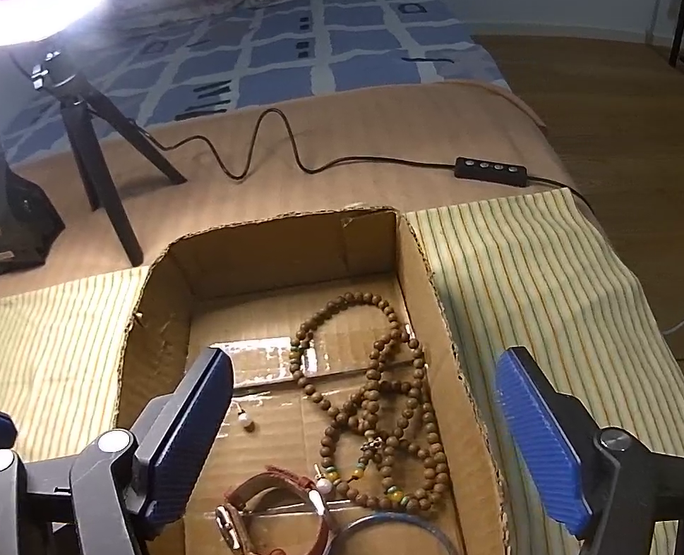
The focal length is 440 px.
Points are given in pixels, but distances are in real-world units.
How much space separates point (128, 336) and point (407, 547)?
0.634 ft

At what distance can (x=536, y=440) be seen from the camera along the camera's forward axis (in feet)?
0.29

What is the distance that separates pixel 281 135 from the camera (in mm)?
467

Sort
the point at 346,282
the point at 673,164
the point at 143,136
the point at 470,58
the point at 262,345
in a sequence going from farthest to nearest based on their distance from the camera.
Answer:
the point at 673,164 → the point at 470,58 → the point at 143,136 → the point at 346,282 → the point at 262,345

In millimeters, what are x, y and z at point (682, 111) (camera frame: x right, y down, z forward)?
(1091, -506, 997)

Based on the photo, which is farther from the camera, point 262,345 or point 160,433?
point 262,345

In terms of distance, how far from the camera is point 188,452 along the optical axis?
88mm

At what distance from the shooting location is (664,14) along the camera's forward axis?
4.025ft

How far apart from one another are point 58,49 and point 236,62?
0.46 m

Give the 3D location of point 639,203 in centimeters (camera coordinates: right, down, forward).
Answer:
(65.8, -15.1, 79.1)

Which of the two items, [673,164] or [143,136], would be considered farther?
[673,164]

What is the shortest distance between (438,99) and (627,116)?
36.18 inches

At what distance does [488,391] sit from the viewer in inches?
9.79

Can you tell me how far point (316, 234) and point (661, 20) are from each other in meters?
2.01

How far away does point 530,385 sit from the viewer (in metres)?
0.10

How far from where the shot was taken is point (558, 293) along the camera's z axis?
28.4 cm

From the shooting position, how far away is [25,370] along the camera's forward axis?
0.30 metres
